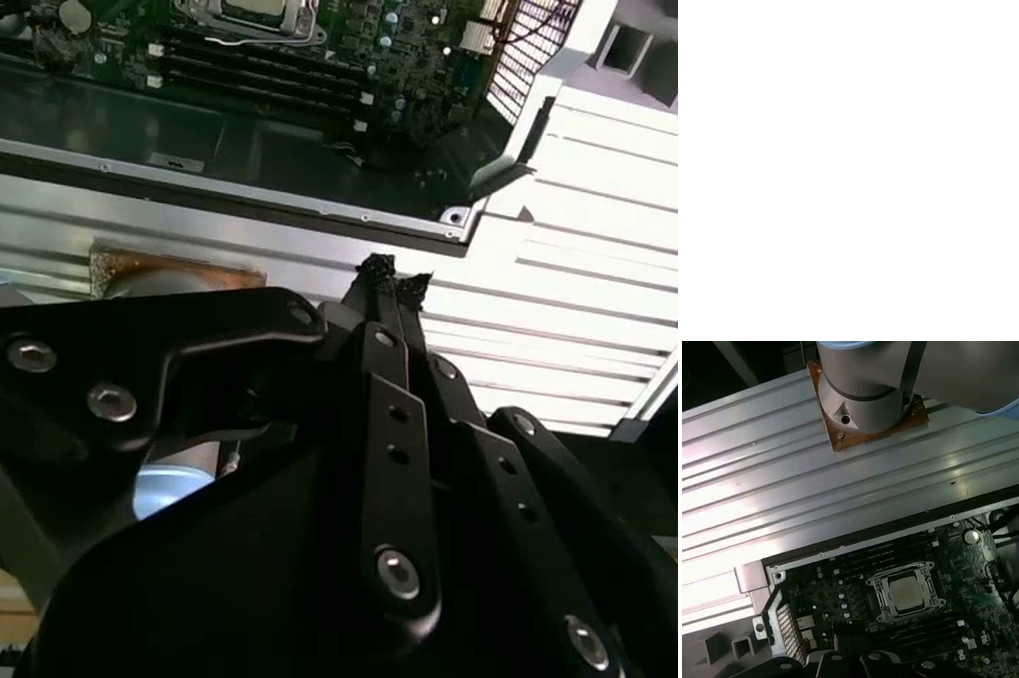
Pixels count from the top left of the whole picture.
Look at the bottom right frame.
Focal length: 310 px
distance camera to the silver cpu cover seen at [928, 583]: 44.8 cm
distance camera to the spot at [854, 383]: 36.5 cm
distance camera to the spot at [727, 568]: 49.8 cm
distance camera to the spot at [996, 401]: 30.8 cm
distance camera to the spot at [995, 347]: 26.4 cm
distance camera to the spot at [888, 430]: 49.1 cm
